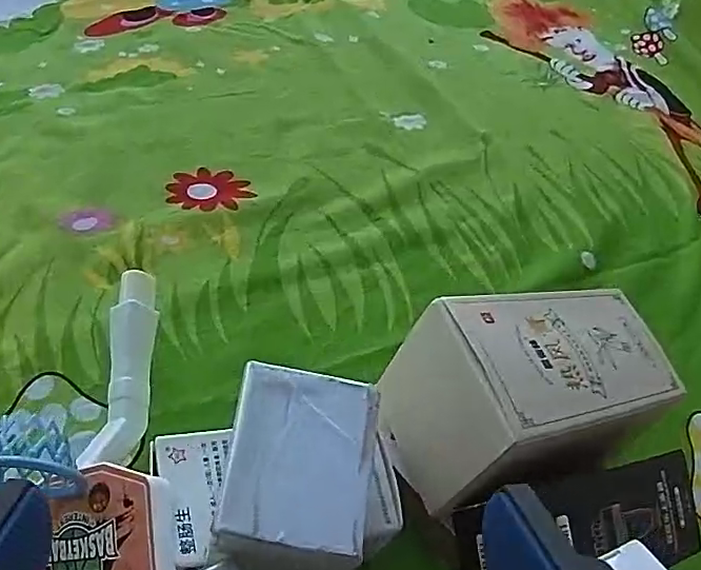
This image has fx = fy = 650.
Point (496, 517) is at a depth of 4.3 in.
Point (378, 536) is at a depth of 7.0 in.
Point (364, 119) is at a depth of 14.0 in.
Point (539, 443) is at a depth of 6.8 in.
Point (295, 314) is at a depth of 10.4 in.
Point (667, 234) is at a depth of 13.7 in.
